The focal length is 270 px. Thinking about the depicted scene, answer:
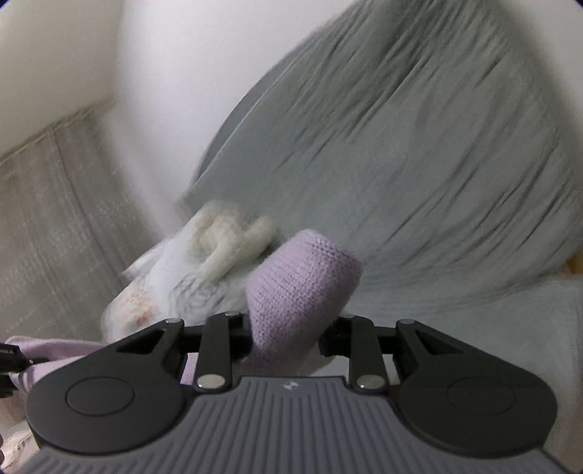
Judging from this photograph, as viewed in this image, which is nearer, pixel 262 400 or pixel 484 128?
pixel 262 400

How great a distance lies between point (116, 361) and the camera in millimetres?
56

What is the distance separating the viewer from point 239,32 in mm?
777

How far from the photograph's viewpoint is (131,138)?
2.12 metres

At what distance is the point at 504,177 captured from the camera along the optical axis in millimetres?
303

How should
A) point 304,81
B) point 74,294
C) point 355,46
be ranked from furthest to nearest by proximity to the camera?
point 74,294, point 304,81, point 355,46

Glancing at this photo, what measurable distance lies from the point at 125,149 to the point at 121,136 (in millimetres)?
155

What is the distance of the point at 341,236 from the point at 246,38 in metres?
0.79

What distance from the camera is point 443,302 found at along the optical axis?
433 millimetres

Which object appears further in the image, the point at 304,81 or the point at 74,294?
the point at 74,294

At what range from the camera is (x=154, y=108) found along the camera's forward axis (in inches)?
60.11

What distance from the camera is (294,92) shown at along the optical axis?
565 millimetres

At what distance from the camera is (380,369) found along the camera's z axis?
0.06m

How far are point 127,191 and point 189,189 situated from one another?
4.741 feet

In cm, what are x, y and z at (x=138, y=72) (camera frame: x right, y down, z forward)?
(-115.6, -125.2, 149.5)

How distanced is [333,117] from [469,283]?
0.41 metres

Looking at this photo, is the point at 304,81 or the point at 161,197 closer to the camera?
the point at 304,81

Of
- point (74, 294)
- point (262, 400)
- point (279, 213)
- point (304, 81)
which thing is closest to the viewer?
point (262, 400)

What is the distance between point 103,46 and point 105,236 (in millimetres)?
1724

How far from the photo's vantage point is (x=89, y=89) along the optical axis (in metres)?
1.79

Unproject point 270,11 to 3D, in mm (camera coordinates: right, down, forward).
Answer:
(-76, -756, 658)

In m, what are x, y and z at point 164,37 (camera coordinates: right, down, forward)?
(-0.737, -1.160, 1.099)

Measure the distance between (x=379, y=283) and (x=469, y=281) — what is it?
0.21 metres
